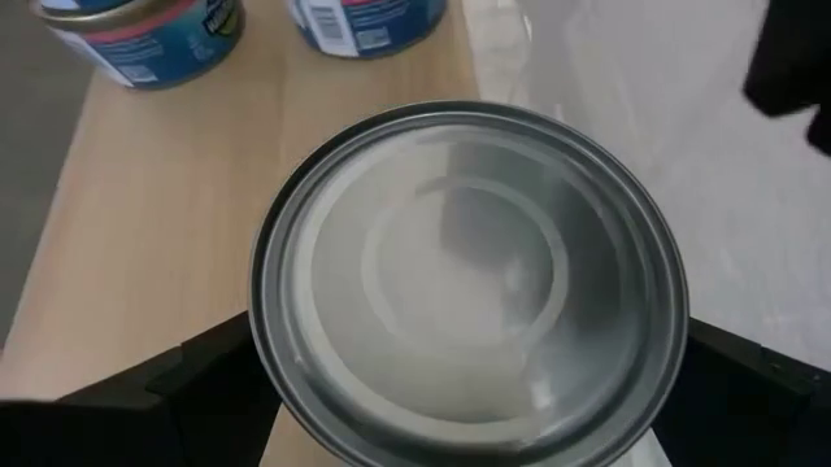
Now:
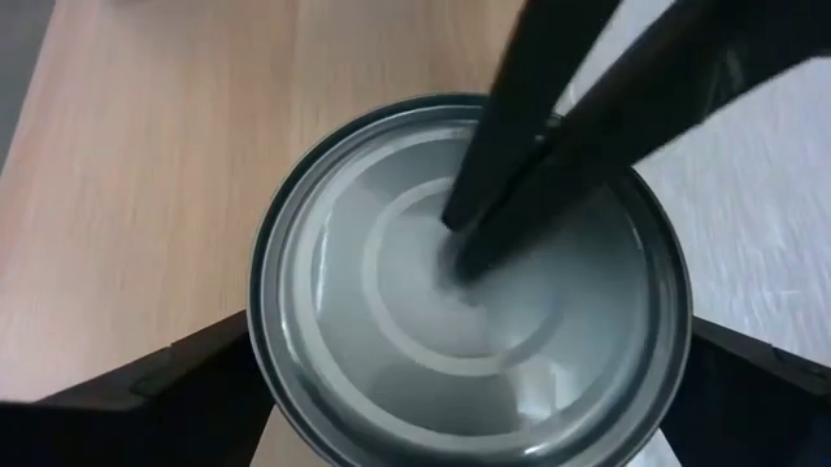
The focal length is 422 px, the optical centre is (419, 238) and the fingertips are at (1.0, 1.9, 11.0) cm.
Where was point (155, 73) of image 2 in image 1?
[170, 150]
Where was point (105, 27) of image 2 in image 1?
[128, 114]
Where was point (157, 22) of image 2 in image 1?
[172, 108]
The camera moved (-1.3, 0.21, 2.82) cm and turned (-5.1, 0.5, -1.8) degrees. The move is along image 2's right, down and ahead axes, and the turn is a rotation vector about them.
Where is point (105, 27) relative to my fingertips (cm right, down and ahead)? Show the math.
Match in image 1: (128, 114)
Lens distortion: small
With the camera's turn undone = (128, 114) rotated by (5.1, -0.5, 1.8) degrees = (118, 61)
Shift in y = 61 - 27 = 34 px
Pixels from centre = 61 - 238 = -177 px
Depth = (focal length · move down - pixels from centre · move ahead) / shift = (422 · 0.21 - (-177) · 2.82) / 34 = (88.62 - (-499.14)) / 34 = 587.76 / 34 = 17.3 cm
Right of the camera ≈ -13.0 cm
Down from the camera ≈ -8.8 cm
From the fingertips = (right, down, depth) - fingertips = (-13.0, -8.8, 17.3) - (1.0, 1.9, 11.0) = (-14.0, -10.7, 6.3) cm
Between the fingers? no
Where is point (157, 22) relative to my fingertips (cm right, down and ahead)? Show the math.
Match in image 1: (172, 108)
Lens distortion: small
With the camera's turn undone = (172, 108) rotated by (5.1, -0.5, 1.8) degrees = (164, 57)
Shift in y = 57 - 22 = 35 px
Pixels from centre = 57 - 238 = -181 px
Depth = (focal length · move down - pixels from centre · move ahead) / shift = (422 · 0.21 - (-181) · 2.82) / 35 = (88.62 - (-510.42)) / 35 = 599.04 / 35 = 17.1 cm
Right of the camera ≈ -10.7 cm
Down from the camera ≈ -8.9 cm
From the fingertips = (right, down, depth) - fingertips = (-10.7, -8.9, 17.1) - (1.0, 1.9, 11.0) = (-11.7, -10.8, 6.1) cm
Between the fingers? no
